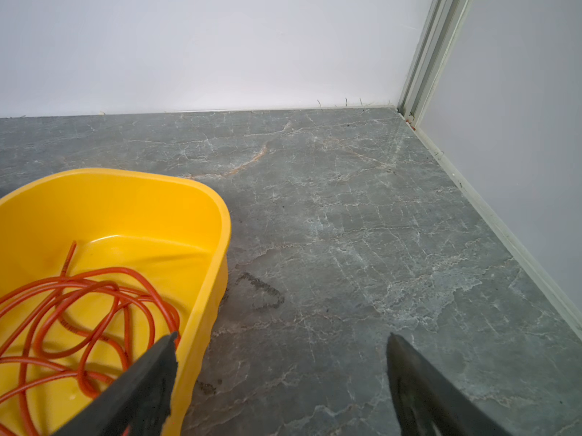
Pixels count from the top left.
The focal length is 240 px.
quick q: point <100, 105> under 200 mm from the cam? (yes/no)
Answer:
No.
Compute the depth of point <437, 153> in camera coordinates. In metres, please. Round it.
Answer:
Close to 0.39 m.
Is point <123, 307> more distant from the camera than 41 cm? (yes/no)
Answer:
No.
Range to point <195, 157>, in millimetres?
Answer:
Its depth is about 304 mm.
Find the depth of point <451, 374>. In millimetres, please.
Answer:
Roughly 168 mm.
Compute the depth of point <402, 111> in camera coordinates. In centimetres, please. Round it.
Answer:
It's roughly 45 cm from the lens.
